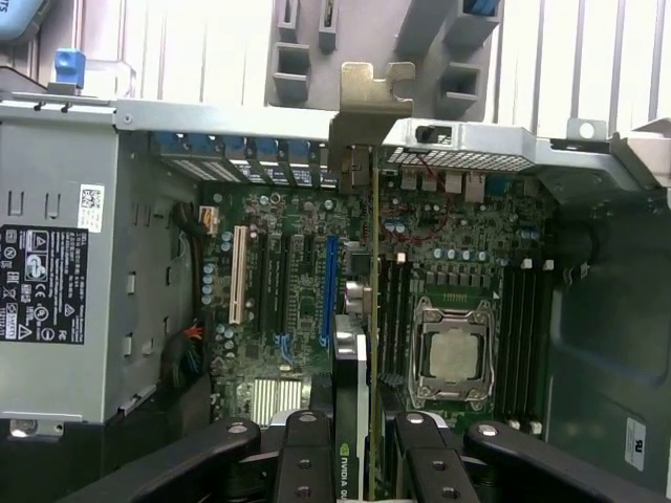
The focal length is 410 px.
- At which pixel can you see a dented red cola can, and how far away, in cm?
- I can't tell, because I don't see any dented red cola can.
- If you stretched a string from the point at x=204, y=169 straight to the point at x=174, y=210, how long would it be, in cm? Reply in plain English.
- distance from the point at x=204, y=169 to the point at x=174, y=210 is roughly 4 centimetres
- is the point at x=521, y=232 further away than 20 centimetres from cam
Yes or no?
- Yes
